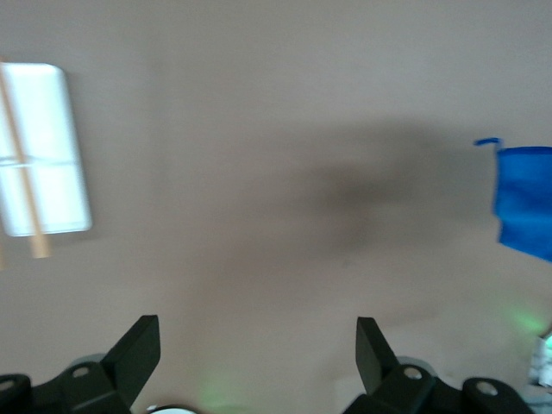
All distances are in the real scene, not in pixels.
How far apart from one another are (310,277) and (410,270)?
0.748 ft

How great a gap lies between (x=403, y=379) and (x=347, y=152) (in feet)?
1.753

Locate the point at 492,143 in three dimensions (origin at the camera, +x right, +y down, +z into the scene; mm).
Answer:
(442, -138, 683)

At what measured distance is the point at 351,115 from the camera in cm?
59.1

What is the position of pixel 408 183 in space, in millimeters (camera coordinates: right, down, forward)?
(255, -54, 656)

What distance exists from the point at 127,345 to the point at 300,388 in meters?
0.694

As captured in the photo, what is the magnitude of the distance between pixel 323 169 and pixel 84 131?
387 millimetres

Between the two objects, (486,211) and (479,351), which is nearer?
(486,211)

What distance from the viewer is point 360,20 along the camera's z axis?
552mm

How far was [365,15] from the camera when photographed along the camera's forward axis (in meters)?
0.552

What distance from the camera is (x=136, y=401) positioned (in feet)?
2.068

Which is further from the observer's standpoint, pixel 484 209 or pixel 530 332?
pixel 530 332

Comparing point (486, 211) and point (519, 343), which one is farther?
point (519, 343)

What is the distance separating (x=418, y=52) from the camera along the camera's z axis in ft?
1.941

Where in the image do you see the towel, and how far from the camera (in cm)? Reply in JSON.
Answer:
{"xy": [524, 200], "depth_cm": 43.6}

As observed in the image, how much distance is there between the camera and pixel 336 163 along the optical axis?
607mm

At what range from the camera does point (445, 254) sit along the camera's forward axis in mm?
727

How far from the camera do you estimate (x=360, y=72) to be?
575 mm
